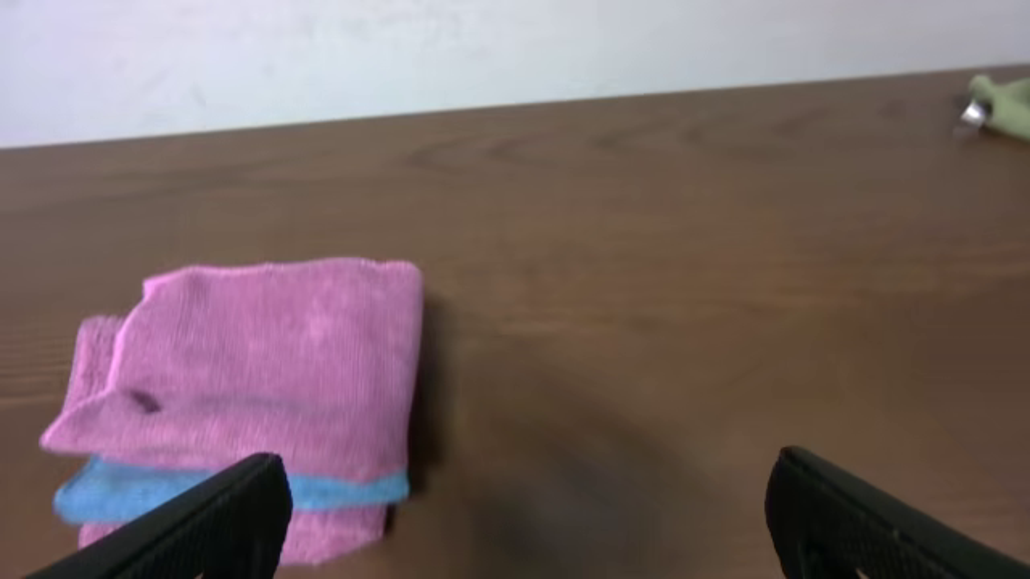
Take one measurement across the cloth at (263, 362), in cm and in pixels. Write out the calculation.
True size ≈ 16.7 cm
Edge pixels: (76, 349), (413, 374)
Size in pixels = √((413 - 76)² + (374 - 349)²) = 338 px
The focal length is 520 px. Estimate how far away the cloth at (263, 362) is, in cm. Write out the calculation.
Distance = focal length · true size / size in pixels = 520 · 16.7 / 338 = 25.7 cm
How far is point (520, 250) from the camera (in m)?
0.432
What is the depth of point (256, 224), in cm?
46.7
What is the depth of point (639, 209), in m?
0.466
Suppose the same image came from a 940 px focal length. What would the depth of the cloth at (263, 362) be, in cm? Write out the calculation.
Distance = focal length · true size / size in pixels = 940 · 16.7 / 338 = 46.4 cm
